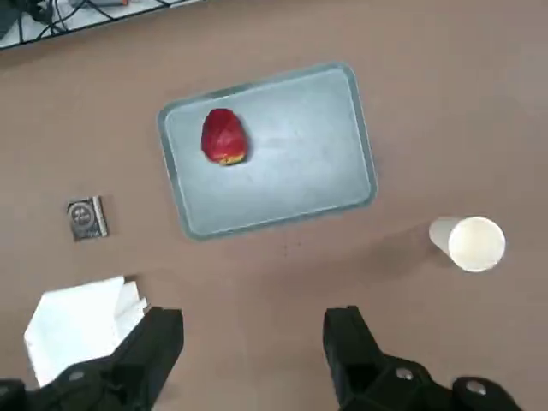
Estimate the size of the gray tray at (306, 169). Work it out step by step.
Real span ≈ 35.4 cm
Opposite edges: (168, 172), (366, 130)
Apparent span = sqrt((366 - 168)^2 + (172 - 130)^2) = 202 px
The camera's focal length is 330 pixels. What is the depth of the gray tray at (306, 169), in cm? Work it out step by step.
Distance from the camera = focal length * real span / apparent span = 330 * 35.4 / 202 = 57.8 cm
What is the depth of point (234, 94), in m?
0.574
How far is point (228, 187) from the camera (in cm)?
58.9
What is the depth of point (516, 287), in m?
0.570
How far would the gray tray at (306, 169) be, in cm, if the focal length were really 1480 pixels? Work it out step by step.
Distance from the camera = focal length * real span / apparent span = 1480 * 35.4 / 202 = 259.4 cm
